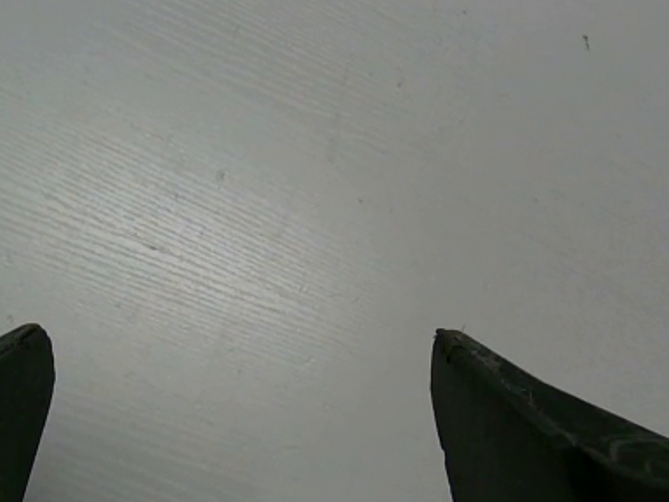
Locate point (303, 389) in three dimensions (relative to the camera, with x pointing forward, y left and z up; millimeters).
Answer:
(352, 17, -72)

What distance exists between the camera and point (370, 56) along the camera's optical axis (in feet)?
1.28

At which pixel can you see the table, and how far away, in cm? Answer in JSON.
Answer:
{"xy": [157, 233], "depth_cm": 33.2}

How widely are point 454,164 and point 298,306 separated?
0.13 m

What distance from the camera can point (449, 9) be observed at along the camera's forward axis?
41.5 centimetres

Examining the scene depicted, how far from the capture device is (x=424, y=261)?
389mm

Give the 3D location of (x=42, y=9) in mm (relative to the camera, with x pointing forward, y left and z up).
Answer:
(323, 143, 119)

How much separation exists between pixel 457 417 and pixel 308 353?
8.92 inches

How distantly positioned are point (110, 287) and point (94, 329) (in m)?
0.02

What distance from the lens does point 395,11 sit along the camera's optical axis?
0.40 meters

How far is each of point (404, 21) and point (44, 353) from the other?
1.052ft

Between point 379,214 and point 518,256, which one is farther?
point 518,256

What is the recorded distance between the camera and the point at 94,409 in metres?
0.31

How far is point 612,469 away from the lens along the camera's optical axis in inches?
3.04

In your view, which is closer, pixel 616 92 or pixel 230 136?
pixel 230 136

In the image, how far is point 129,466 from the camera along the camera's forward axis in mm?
314

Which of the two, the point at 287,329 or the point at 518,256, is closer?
the point at 287,329

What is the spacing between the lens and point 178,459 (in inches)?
12.73
